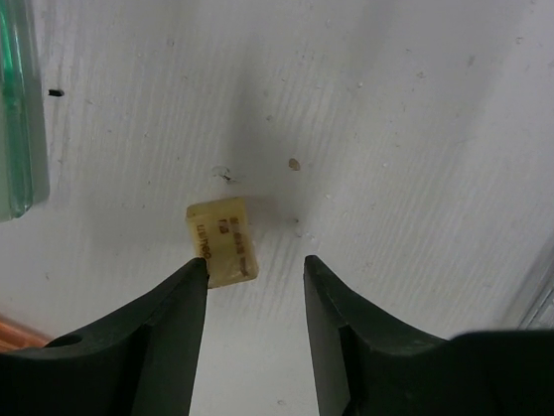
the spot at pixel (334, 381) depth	7.0 centimetres
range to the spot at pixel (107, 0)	12.5 centimetres
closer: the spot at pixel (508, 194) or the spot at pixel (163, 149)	The spot at pixel (163, 149)
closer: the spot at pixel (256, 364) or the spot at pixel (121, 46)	The spot at pixel (121, 46)
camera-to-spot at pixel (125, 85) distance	13.5 centimetres
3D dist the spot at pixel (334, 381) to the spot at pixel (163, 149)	10.6 centimetres
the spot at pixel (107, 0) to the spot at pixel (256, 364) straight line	16.5 centimetres
